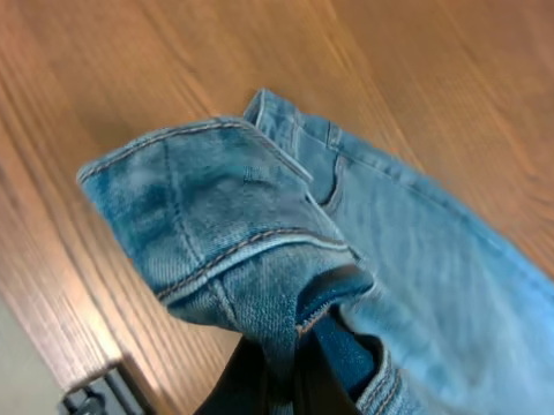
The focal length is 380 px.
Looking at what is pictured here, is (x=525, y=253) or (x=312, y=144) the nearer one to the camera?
(x=312, y=144)

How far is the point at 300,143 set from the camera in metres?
0.382

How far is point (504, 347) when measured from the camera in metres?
0.404

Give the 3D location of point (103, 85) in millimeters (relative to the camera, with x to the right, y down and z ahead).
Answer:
(-169, -119, 366)

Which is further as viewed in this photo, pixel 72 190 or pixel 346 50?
pixel 346 50

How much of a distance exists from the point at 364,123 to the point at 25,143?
0.336m

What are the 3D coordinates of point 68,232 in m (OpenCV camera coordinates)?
(-0.199, 0.024, 0.359)

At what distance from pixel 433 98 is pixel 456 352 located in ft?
0.896

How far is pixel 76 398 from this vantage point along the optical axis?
337 millimetres

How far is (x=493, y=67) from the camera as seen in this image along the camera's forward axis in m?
0.424

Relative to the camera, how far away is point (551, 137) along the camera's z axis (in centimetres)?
43.3

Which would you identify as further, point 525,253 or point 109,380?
point 525,253

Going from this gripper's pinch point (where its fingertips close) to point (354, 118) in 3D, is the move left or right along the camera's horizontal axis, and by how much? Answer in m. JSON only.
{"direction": "right", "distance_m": 0.083}

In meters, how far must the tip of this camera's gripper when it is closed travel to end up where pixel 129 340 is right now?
0.320

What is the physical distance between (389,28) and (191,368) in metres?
0.415

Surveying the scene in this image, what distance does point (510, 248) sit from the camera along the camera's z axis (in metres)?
0.412

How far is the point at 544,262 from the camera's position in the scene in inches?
16.87

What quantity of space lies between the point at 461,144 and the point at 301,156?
0.187m

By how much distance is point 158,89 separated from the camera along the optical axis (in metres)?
0.373

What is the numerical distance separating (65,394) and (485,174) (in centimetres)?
49.1

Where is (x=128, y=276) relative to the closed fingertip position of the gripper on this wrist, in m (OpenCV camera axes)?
(-0.145, 0.033, 0.271)

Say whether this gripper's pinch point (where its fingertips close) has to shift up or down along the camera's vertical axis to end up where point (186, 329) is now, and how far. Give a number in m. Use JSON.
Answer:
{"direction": "down", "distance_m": 0.087}

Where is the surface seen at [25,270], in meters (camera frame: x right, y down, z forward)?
(-0.237, 0.059, 0.353)

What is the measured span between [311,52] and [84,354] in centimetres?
37.8

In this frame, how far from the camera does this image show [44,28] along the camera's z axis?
35.9 centimetres
